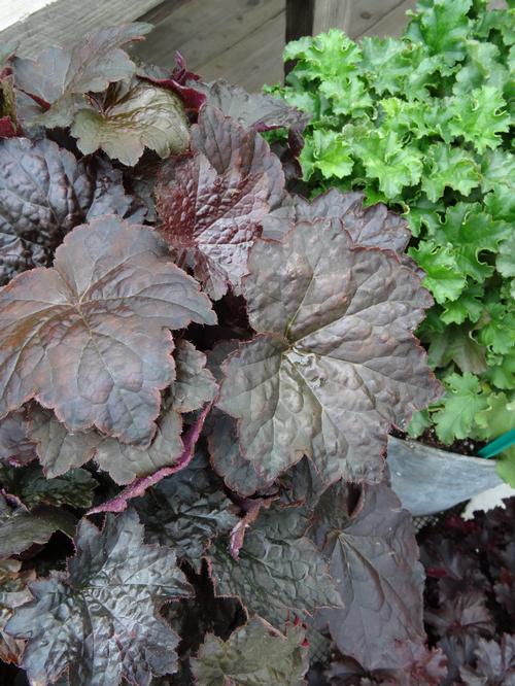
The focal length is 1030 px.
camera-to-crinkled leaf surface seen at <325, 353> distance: 46.5cm
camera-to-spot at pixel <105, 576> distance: 45.8cm
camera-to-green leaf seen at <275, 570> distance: 48.3cm
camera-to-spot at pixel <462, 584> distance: 68.6cm
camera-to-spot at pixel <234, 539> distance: 46.6cm
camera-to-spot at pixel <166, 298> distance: 44.0cm
